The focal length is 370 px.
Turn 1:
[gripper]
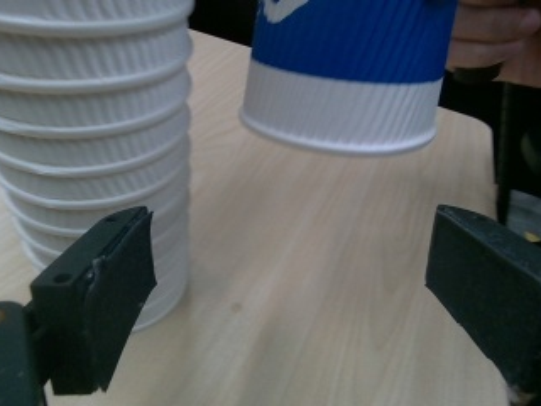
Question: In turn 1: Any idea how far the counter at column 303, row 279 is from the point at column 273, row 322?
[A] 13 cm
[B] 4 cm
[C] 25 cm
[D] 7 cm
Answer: B

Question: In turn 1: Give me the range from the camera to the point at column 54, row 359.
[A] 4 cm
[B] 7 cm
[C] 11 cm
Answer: B

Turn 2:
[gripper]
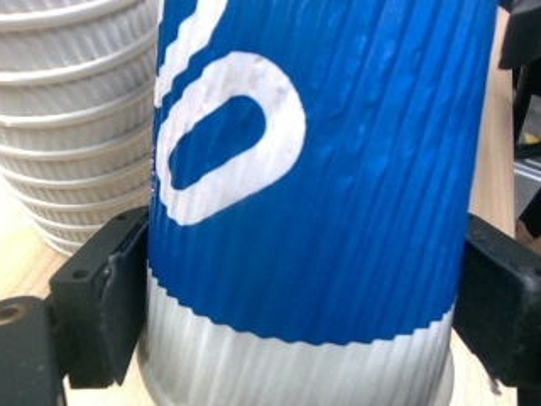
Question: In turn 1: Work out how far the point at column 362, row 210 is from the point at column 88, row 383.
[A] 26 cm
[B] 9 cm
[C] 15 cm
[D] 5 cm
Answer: A

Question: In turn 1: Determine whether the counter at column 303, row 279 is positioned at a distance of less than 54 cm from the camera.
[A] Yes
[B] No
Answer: A

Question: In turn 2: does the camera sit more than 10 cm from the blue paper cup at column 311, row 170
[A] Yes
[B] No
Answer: B

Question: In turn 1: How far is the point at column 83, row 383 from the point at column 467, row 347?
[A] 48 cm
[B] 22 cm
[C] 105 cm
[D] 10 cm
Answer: B

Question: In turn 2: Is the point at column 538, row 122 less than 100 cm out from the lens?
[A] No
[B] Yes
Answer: A

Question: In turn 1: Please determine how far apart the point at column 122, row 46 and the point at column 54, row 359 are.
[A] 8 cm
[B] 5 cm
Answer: A

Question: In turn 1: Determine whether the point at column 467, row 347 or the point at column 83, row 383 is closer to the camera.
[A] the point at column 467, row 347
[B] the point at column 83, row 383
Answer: B

